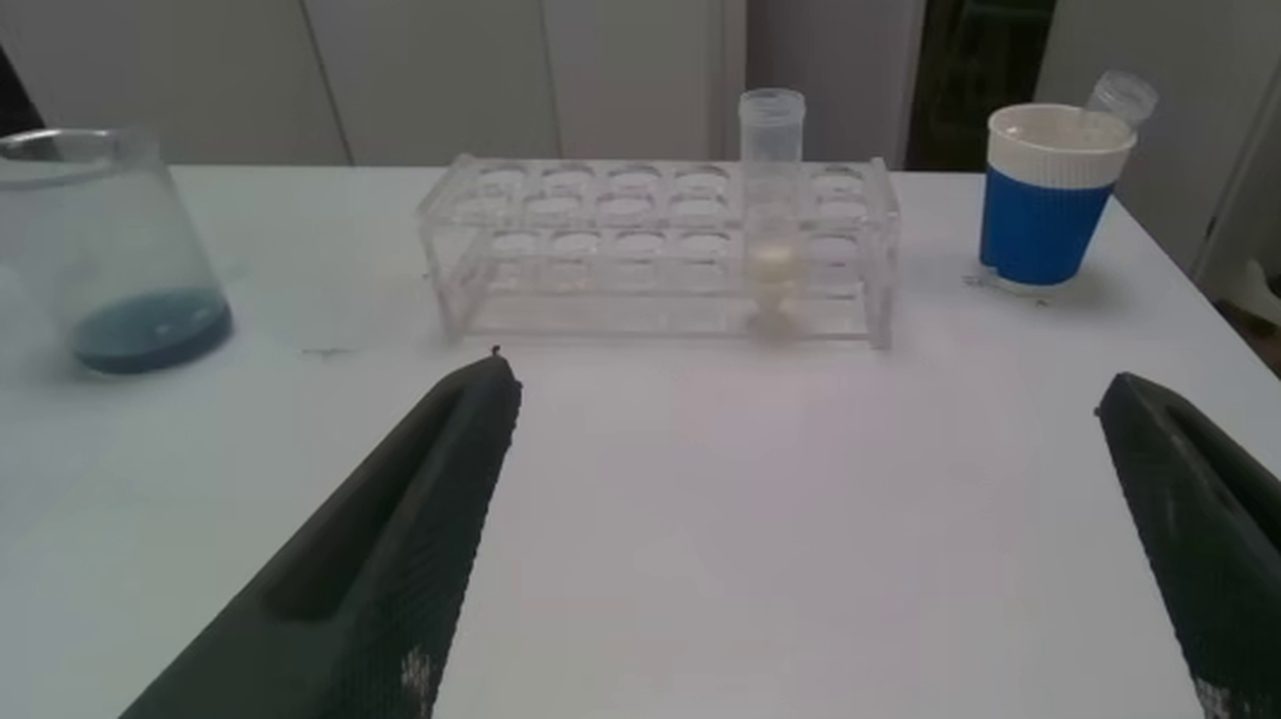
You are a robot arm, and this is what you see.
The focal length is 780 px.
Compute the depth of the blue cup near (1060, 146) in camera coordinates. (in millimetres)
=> Roughly 435 millimetres.
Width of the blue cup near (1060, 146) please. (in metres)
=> 0.063 metres or so.
